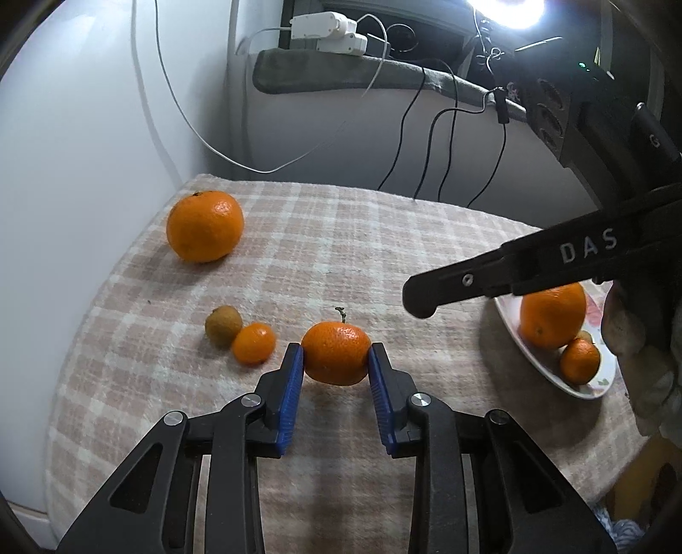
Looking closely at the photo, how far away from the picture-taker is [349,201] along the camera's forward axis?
0.31m

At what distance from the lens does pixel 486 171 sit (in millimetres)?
429

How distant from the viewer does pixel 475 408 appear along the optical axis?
0.480ft

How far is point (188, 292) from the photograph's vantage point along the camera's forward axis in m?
0.19

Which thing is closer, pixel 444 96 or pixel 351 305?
pixel 351 305

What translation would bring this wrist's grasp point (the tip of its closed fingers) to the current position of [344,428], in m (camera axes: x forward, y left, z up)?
(0.004, -0.005, -0.048)

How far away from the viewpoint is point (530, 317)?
0.17m

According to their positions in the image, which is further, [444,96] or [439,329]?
[444,96]

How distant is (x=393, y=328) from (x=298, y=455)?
11.2cm

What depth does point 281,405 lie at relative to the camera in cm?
7.9

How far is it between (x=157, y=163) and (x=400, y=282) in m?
0.31

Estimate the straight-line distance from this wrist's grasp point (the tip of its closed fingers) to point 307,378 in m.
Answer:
0.04

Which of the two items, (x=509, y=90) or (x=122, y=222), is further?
(x=509, y=90)

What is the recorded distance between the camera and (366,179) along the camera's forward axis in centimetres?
46.6

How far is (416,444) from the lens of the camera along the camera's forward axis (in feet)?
0.21

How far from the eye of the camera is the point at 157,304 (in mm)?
176

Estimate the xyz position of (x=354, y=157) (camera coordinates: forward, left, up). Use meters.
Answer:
(0.438, -0.033, 0.229)

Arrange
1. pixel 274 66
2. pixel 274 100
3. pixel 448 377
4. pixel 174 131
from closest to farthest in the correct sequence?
pixel 448 377
pixel 174 131
pixel 274 66
pixel 274 100

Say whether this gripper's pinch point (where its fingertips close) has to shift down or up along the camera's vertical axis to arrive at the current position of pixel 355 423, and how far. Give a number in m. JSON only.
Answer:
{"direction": "down", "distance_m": 0.047}

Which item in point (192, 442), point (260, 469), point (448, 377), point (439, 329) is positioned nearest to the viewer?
point (192, 442)

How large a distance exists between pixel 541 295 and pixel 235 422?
21.4cm

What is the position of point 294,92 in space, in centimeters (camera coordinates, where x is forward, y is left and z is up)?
(35.7, 7.1, 32.5)

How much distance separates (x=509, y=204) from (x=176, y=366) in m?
0.63

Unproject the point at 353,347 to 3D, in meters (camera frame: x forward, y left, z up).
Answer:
(0.119, -0.008, -0.030)

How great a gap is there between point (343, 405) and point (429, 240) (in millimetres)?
205

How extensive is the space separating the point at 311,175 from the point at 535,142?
1.547 ft

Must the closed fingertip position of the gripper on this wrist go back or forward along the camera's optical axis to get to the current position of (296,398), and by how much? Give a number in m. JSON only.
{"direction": "back", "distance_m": 0.037}
